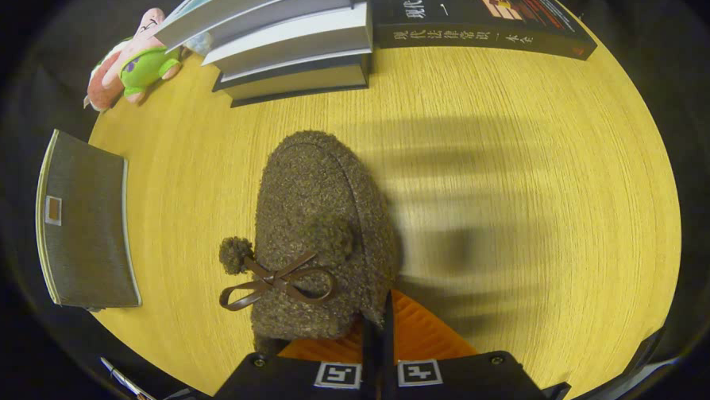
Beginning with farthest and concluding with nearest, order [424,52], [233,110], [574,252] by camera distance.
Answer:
[233,110] > [424,52] > [574,252]

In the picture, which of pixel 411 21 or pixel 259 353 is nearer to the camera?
pixel 259 353

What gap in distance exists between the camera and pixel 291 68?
213 millimetres

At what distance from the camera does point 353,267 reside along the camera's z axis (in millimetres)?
108

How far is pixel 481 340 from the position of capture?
16.0 cm

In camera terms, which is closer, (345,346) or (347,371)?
(347,371)

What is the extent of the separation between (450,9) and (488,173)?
207 mm

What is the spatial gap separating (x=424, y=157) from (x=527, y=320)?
0.590 feet

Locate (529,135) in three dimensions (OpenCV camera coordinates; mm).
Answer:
(150, -64, 183)

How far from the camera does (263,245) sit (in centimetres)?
11.6

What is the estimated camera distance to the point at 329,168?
4.78 inches

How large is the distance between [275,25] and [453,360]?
0.295 m

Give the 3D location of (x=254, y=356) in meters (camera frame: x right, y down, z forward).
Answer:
(-0.037, 0.063, 0.071)

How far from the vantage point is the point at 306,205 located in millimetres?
116

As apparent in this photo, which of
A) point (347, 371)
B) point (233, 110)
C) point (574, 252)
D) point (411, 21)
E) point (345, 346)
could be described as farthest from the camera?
point (233, 110)

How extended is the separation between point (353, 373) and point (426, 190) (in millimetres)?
162

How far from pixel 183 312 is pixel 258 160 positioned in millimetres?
225

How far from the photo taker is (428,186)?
198mm

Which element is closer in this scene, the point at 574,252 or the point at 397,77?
the point at 574,252

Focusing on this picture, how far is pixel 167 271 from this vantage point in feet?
0.805

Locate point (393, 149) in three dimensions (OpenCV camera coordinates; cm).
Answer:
(3.2, -4.8, 21.1)

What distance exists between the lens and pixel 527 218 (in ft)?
0.565

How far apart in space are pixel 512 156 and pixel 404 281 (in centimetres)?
14.6
